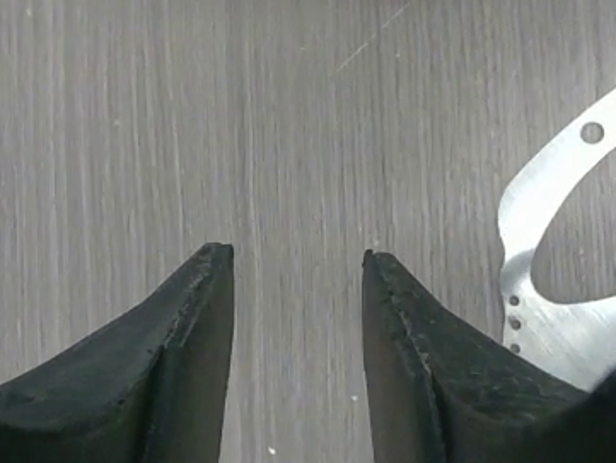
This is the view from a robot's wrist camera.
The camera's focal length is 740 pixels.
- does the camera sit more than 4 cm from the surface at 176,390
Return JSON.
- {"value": true}
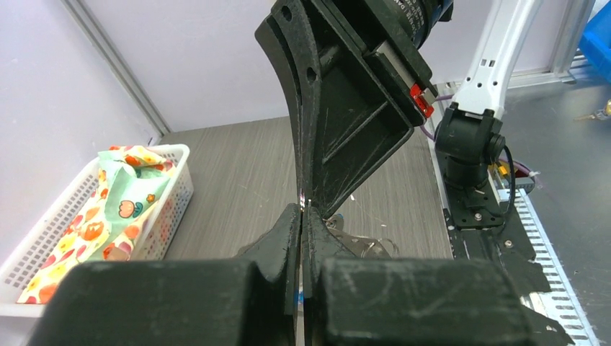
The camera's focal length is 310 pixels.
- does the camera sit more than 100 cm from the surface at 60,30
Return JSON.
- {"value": false}
